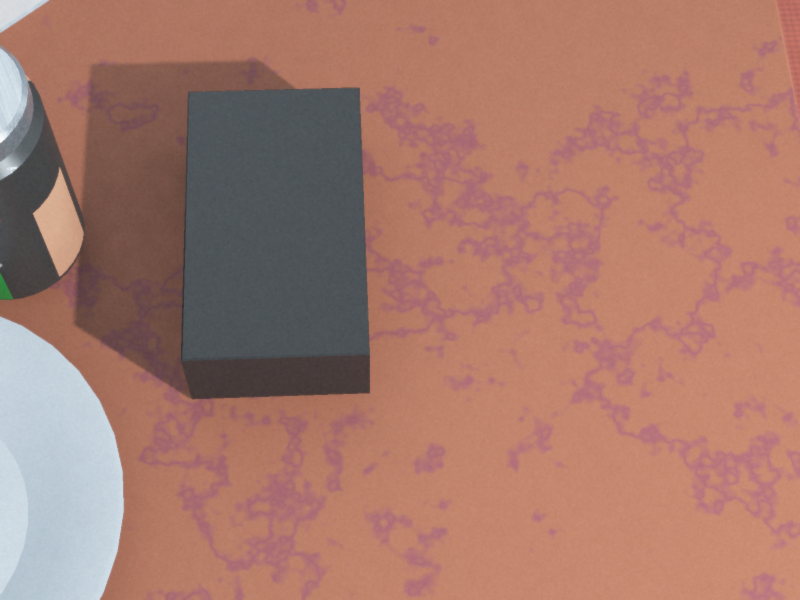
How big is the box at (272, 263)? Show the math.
True span: about 14.6 cm
Edges: (268, 90), (276, 395)
Apparent span = sqrt((276 - 268)^2 + (395 - 90)^2) = 305 px
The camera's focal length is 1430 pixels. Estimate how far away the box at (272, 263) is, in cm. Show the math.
Distance = focal length * true span / apparent span = 1430 * 14.6 / 305 = 68.5 cm
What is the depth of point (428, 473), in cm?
64.3
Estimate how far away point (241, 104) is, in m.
0.677
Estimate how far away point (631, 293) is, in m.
0.686
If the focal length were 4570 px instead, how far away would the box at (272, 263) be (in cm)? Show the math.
Distance = focal length * true span / apparent span = 4570 * 14.6 / 305 = 218.8 cm
